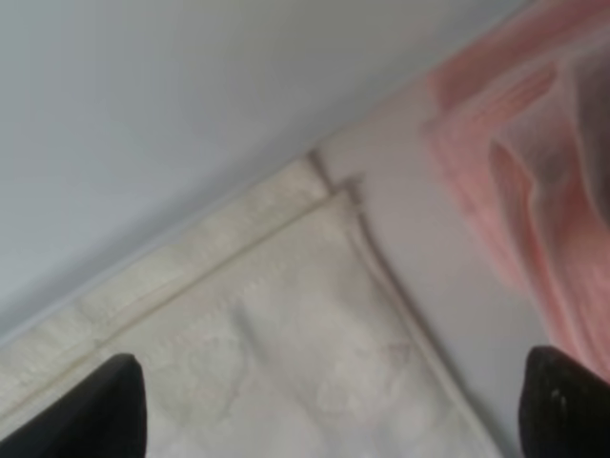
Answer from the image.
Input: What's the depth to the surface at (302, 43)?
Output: About 180 mm from the camera.
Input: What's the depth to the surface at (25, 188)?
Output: About 165 mm from the camera.
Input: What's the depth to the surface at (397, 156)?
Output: About 201 mm from the camera.
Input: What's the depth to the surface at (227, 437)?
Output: About 209 mm from the camera.
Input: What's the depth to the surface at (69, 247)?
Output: About 173 mm from the camera.
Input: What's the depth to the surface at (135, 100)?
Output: About 168 mm from the camera.
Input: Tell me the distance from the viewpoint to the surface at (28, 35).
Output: About 155 mm.
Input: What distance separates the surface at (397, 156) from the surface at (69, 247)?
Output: approx 110 mm
